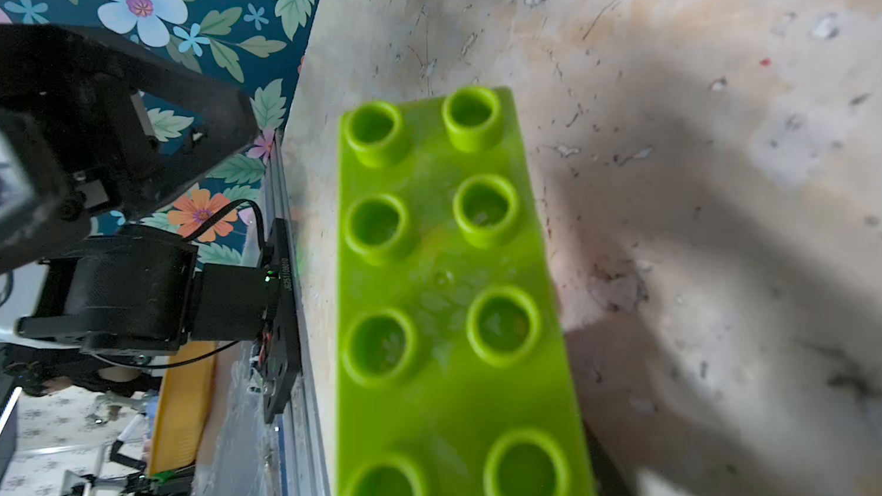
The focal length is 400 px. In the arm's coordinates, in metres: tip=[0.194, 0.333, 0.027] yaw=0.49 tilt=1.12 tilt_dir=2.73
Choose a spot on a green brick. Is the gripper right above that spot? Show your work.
Green brick: pixel (411, 421)
Where the gripper would land: (530, 434)
Gap right in the picture ≈ 0.034 m, after correcting for the viewing angle (in raw pixels, the point is left of the landing spot)
Gap up in the picture ≈ 0.011 m
Picture right, in the arm's axes = (cos(yaw), sin(yaw)) = (cos(0.49), sin(0.49)) = (0.882, 0.471)
Picture up, in the arm's axes = (-sin(yaw), cos(yaw)) = (-0.471, 0.882)
Move = gap right × picture right + gap up × picture up = 0.034 × (0.882, 0.471) + 0.011 × (-0.471, 0.882) = (0.025, 0.026) m
Goal = tip + move = (0.194, 0.333) + (0.025, 0.026) = (0.219, 0.359) m
Distance to move = √(0.025² + 0.026²) = 0.036 m
Lined up (within 0.02 m)? 0.036 ≥ 0.02, so no
